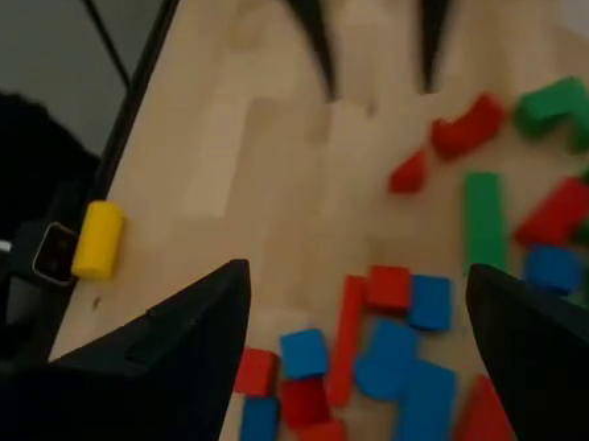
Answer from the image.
(1) In top-left-origin pixel coordinates, is the y of the red square block at (259, 361) minus the y of the yellow cylinder block at (93, 266) negative or positive?
Solution: positive
(2) If a scanner swept across the photo starting from its left edge, which would it reach first, the yellow cylinder block at (93, 266) or the blue block at (304, 343)?
Solution: the yellow cylinder block
(3) Which direction, left or right from the camera's perspective, does the yellow cylinder block at (93, 266) travel if someone pushes it directly away from the blue block at (304, 343)?
Solution: left
(4) In top-left-origin pixel coordinates, would checking whether the y of the blue block at (304, 343) is below the y of the yellow cylinder block at (93, 266) numerically return true?
Solution: no
